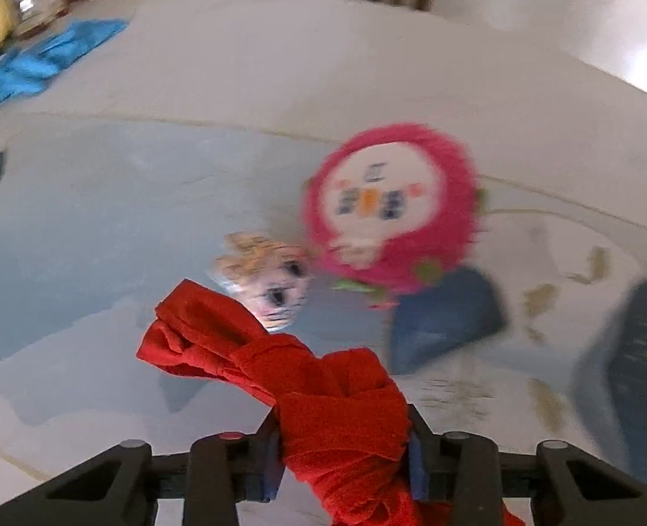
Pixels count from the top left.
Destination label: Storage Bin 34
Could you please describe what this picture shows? A black gripper holds a knotted red cloth above a pale patterned surface on which a pink plush toy, a small item with a cartoon-like face and a dark blue object lie, with a bright blue cloth in the upper left corner.
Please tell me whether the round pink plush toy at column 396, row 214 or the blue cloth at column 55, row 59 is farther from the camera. The blue cloth.
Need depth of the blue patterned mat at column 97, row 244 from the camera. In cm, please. 28.7 centimeters.
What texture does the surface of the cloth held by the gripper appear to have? The cloth has a fuzzy, terry-like texture.
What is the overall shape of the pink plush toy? Round
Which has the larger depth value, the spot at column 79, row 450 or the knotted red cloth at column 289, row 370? The spot at column 79, row 450.
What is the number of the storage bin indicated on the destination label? Bin 34
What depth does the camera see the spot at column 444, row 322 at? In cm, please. 25.7 centimeters.
